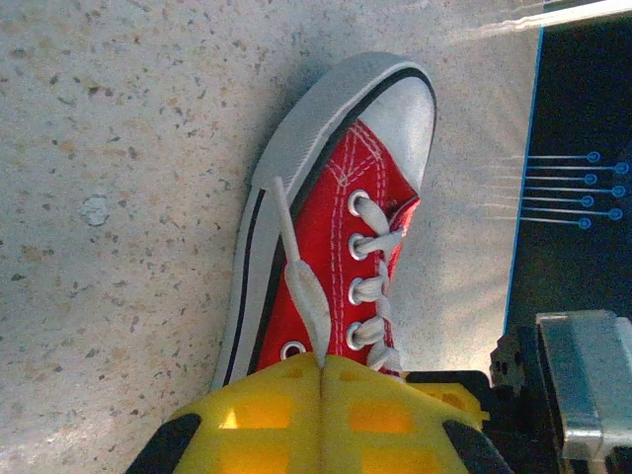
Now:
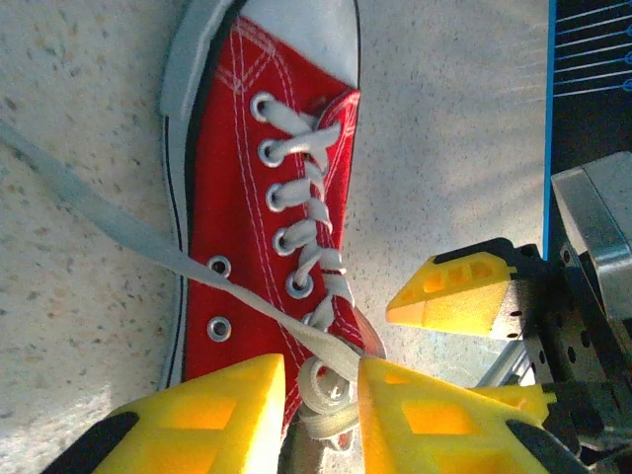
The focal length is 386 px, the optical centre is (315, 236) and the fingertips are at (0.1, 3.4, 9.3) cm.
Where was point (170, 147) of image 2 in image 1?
[259, 218]
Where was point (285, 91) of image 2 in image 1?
[378, 192]
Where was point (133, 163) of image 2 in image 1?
[215, 227]
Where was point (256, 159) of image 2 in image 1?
[345, 251]
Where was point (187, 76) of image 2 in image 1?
[298, 161]
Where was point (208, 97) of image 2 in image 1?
[315, 184]
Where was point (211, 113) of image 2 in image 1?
[314, 199]
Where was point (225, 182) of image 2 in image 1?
[315, 266]
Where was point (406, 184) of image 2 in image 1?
[413, 281]
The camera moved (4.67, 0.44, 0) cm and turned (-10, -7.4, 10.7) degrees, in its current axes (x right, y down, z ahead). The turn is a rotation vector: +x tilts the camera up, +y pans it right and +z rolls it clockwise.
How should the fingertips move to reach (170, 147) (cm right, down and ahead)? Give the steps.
Match in image 1: (259, 218)
Lens distortion: small
With the camera's turn undone = (259, 218) rotated by (10, 7.4, -10.7) degrees = (300, 156)
Disparity in x = 300 - 170 = 130 px
Pixels from centre = 300 - 315 = -15 px
Depth = (focal length × move right - pixels from centre × move ahead) / disparity = (386 × 4.67 - (-15) × 0) / 130 = (1802.62 - 0) / 130 = 1802.62 / 130 = 13.9 cm
Right of the camera = (x - centre x) × depth / focal length = (170 - 315) × 13.9 / 386 = -5.2 cm
Down from the camera = (y - centre y) × depth / focal length = (147 - 236) × 13.9 / 386 = -3.2 cm
From the fingertips = (right, down, depth) - fingertips = (-5.2, -3.2, 13.9) - (0.1, 3.4, 9.3) = (-5.3, -6.6, 4.6) cm
Is that point where the fingertips would close? no
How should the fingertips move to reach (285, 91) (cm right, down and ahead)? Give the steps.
Match in image 1: (378, 192)
Lens distortion: small
With the camera's turn undone = (378, 192) rotated by (10, 7.4, -10.7) degrees = (417, 103)
Disparity in x = 417 - 285 = 132 px
Pixels from centre = 417 - 315 = 102 px
Depth = (focal length × move right - pixels from centre × move ahead) / disparity = (386 × 4.67 - 102 × 0) / 132 = (1802.62 - 0) / 132 = 1802.62 / 132 = 13.7 cm
Right of the camera = (x - centre x) × depth / focal length = (285 - 315) × 13.7 / 386 = -1.1 cm
Down from the camera = (y - centre y) × depth / focal length = (91 - 236) × 13.7 / 386 = -5.1 cm
From the fingertips = (right, down, depth) - fingertips = (-1.1, -5.1, 13.7) - (0.1, 3.4, 9.3) = (-1.2, -8.5, 4.4) cm
Is that point where the fingertips would close? no
